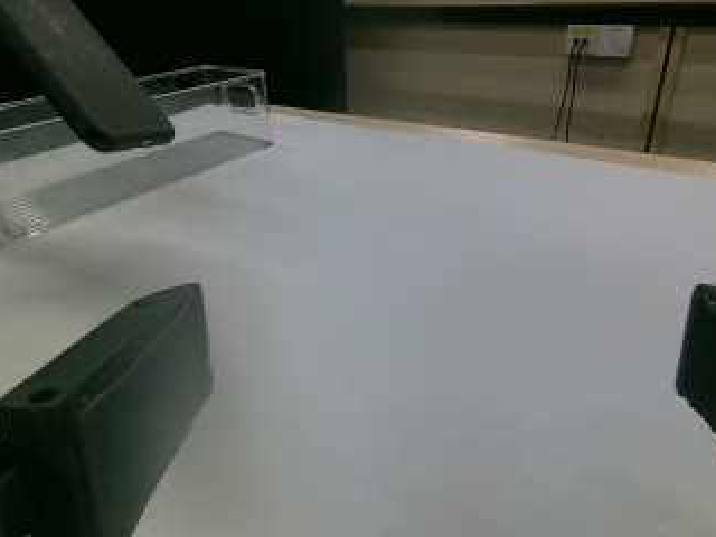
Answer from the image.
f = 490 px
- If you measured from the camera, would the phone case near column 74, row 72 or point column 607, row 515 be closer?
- point column 607, row 515
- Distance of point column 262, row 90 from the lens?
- 48.3 cm
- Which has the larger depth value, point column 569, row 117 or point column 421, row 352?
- point column 569, row 117
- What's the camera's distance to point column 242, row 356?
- 23.5 cm
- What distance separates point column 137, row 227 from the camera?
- 36.7 cm
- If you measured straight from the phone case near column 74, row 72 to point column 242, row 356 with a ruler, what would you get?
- 16.2 cm
